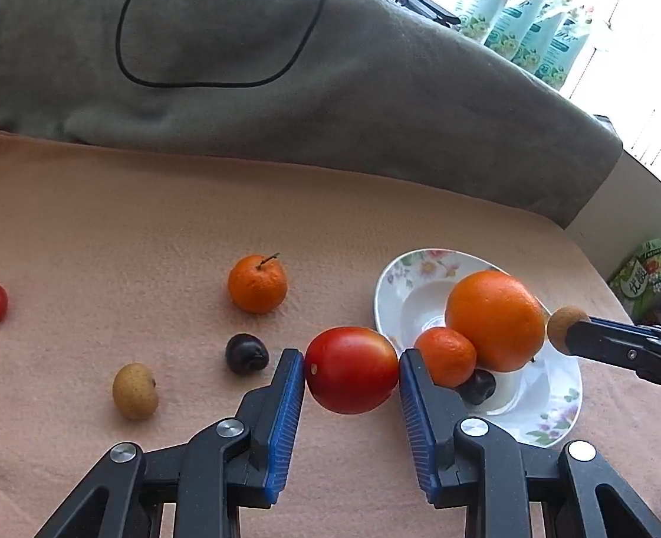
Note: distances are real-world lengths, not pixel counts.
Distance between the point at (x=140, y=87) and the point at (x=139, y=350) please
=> 22.2cm
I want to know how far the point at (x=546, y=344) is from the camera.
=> 25.7cm
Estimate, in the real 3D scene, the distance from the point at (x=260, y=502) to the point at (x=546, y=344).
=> 27.1cm
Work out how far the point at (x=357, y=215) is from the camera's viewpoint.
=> 33.8cm
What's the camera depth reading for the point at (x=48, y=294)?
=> 18.1cm
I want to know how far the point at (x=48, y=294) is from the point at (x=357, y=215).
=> 26.7cm
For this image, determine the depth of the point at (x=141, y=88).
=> 25.7cm
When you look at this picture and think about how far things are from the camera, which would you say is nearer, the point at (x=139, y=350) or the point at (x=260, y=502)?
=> the point at (x=260, y=502)
